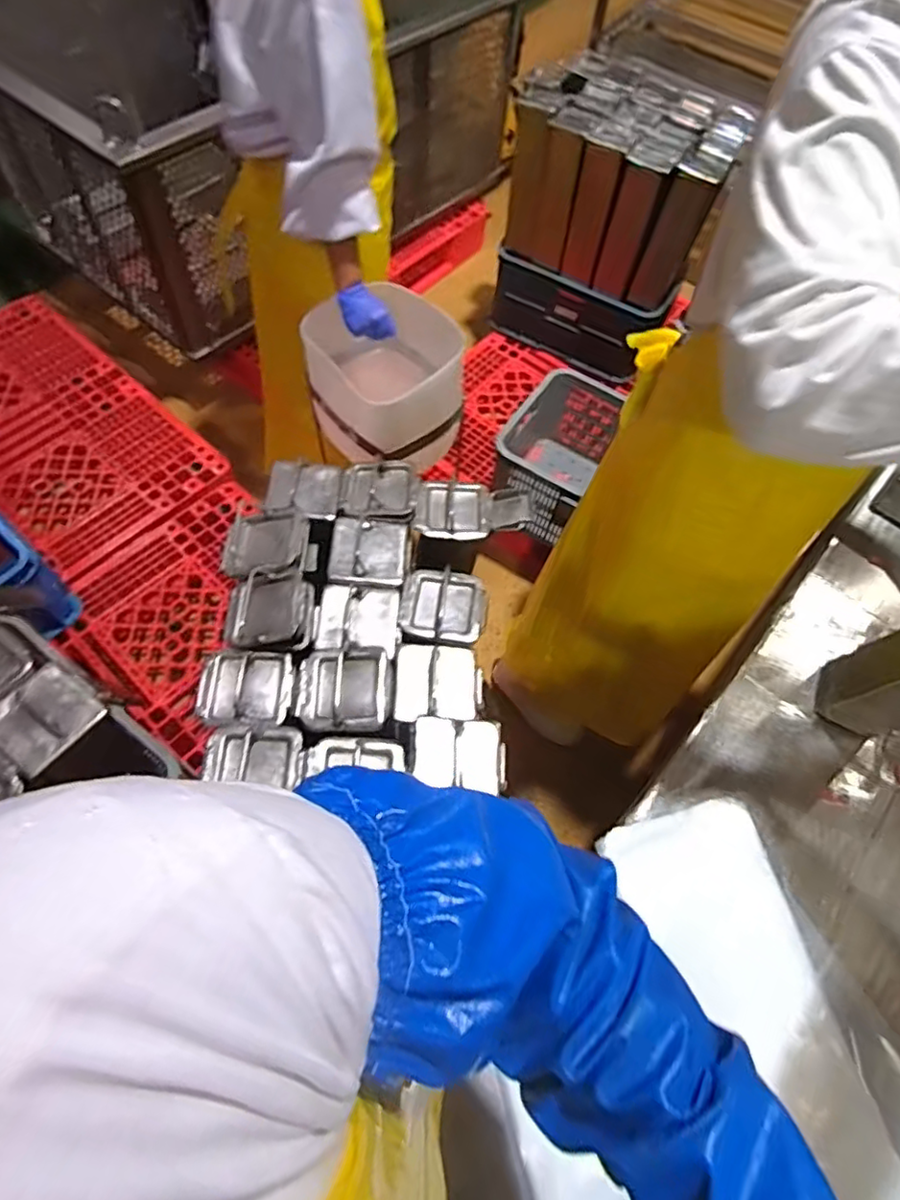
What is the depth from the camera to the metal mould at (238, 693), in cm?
82.0
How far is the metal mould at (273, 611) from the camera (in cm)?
84.6
